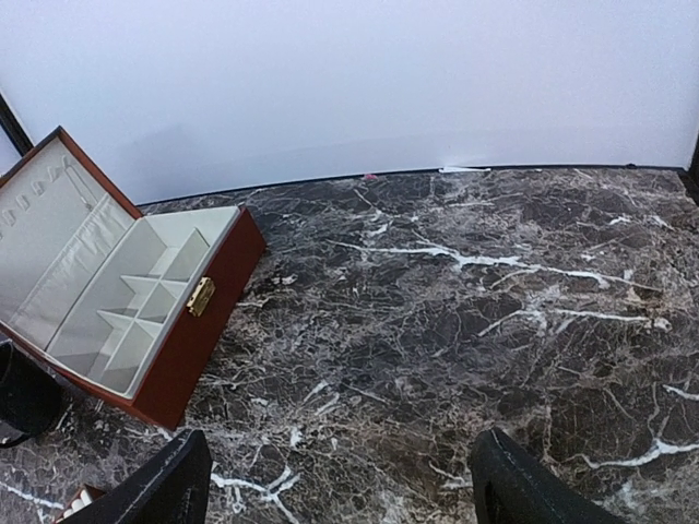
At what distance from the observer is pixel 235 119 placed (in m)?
0.483

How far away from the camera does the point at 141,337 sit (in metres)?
0.350

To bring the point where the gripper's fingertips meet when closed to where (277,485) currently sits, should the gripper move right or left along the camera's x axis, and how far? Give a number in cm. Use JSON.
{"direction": "left", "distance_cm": 4.4}

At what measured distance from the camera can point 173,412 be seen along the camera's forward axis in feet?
0.935

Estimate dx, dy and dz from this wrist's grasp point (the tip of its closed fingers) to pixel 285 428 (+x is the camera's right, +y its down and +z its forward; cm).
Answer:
(-4.1, 7.4, 17.0)

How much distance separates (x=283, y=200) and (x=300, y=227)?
0.071 meters

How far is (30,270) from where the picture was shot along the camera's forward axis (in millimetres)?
324

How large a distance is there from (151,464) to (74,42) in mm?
647

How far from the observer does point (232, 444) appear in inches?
10.41

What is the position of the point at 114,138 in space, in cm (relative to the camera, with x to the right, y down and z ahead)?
(-39.7, -22.0, 55.4)

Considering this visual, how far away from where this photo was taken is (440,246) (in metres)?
0.349

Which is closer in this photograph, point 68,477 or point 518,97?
point 68,477

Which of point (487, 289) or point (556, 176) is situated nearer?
point (487, 289)

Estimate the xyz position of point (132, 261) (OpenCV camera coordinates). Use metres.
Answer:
(-0.262, -0.002, 0.427)

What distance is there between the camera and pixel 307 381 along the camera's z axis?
0.946ft

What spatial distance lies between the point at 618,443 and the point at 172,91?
63.1cm

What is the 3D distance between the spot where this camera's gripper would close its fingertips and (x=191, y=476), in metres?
0.041

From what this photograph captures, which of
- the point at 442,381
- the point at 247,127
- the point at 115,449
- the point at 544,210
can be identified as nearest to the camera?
the point at 442,381

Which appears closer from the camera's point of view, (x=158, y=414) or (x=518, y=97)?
(x=158, y=414)

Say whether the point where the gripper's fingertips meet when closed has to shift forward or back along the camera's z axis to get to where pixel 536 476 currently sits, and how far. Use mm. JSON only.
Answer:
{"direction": "back", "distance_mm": 30}

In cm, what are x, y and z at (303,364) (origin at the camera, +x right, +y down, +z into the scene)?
(-3.0, 8.4, 30.1)

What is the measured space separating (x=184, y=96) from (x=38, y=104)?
1.254 ft

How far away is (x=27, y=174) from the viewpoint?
326mm

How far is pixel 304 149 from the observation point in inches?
19.50

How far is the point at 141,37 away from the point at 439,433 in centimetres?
57.5

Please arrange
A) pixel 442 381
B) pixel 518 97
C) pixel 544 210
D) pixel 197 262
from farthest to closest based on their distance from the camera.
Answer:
1. pixel 197 262
2. pixel 518 97
3. pixel 544 210
4. pixel 442 381

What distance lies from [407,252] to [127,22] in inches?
19.18
